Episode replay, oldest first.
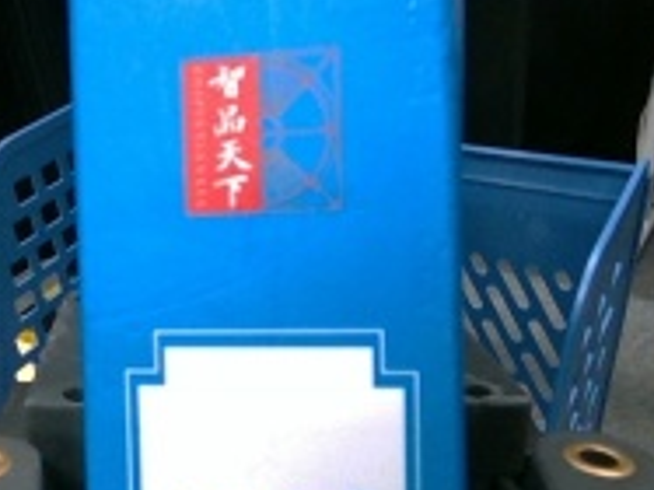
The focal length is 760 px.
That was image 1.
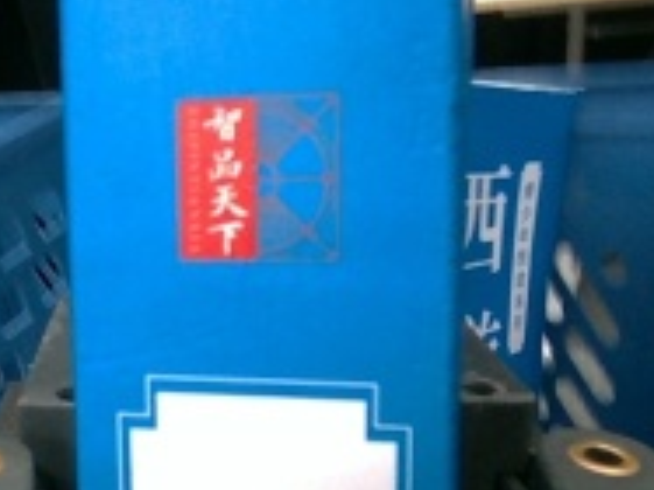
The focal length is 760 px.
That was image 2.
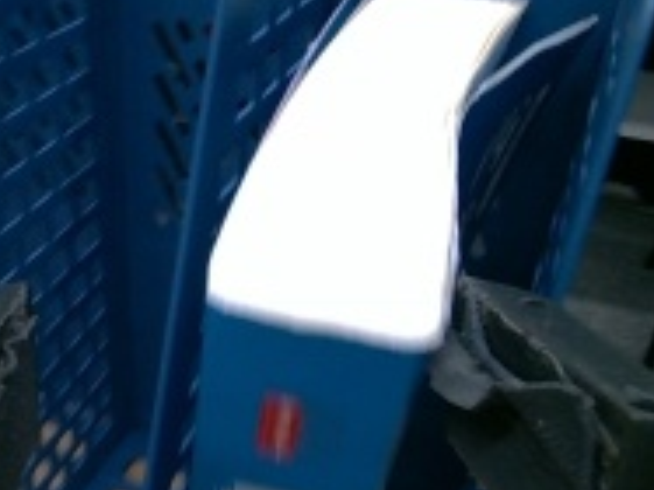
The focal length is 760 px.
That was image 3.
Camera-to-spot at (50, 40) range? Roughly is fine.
roughly 244 millimetres
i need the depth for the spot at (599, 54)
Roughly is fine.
roughly 236 millimetres
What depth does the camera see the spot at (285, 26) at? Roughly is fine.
roughly 213 millimetres
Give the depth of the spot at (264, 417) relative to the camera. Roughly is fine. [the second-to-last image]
roughly 68 millimetres
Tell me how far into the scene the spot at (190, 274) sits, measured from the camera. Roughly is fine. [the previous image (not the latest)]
roughly 67 millimetres
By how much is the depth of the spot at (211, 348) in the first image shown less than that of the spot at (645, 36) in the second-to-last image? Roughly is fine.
1719 millimetres
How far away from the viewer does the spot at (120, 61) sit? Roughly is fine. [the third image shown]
roughly 283 millimetres
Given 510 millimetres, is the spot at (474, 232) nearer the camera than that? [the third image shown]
yes
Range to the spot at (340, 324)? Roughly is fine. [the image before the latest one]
roughly 67 millimetres
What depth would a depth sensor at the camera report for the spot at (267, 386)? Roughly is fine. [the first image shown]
roughly 67 millimetres
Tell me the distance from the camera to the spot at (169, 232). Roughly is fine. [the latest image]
roughly 312 millimetres
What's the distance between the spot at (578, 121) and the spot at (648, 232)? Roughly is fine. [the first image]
roughly 316 millimetres
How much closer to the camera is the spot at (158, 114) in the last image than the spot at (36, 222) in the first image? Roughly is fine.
68 millimetres
